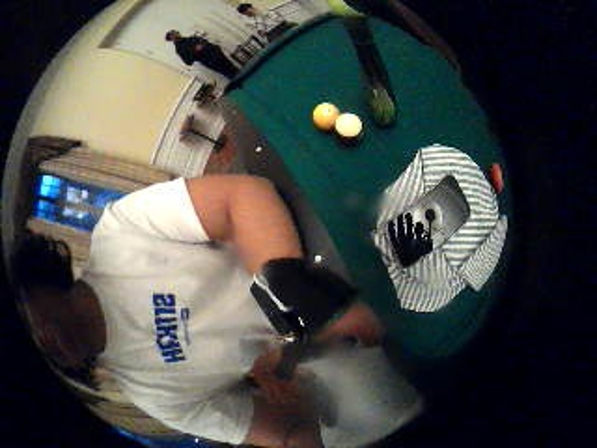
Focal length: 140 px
The depth of the spot at column 157, row 269 is 199 millimeters.
The spot at column 245, row 215 lies at roughly 227 millimeters from the camera.
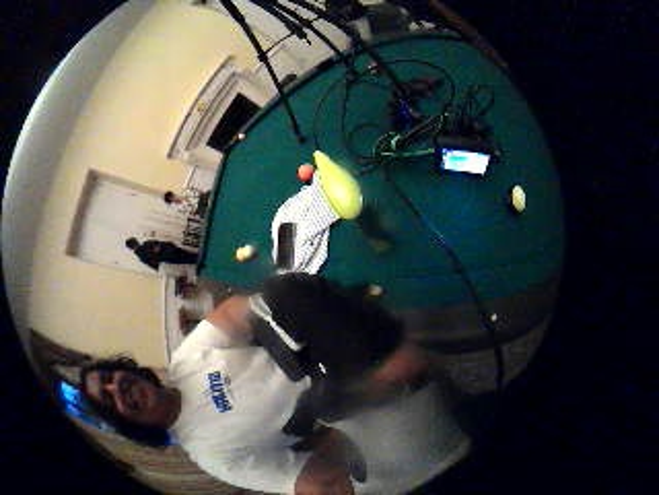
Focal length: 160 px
The depth of the spot at column 363, row 141 is 417 millimeters.
The spot at column 314, row 246 lies at roughly 452 millimeters from the camera.
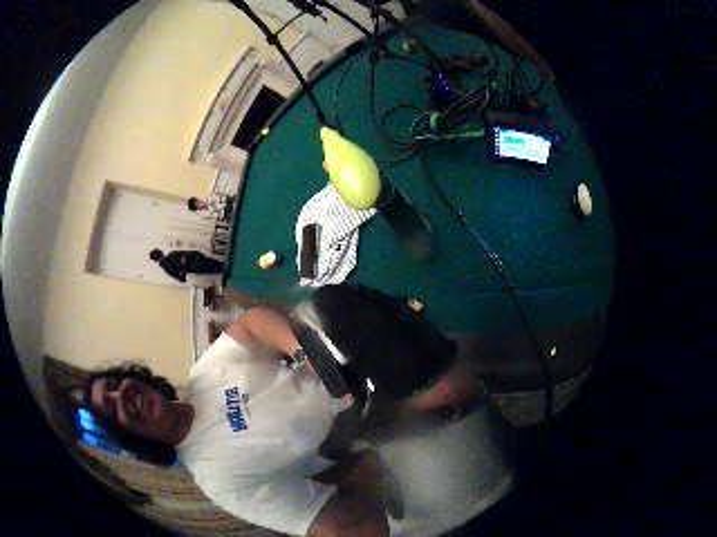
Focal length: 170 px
The depth of the spot at column 238, row 229 is 1174 millimeters.
The spot at column 198, row 202 lies at roughly 2222 millimeters from the camera.
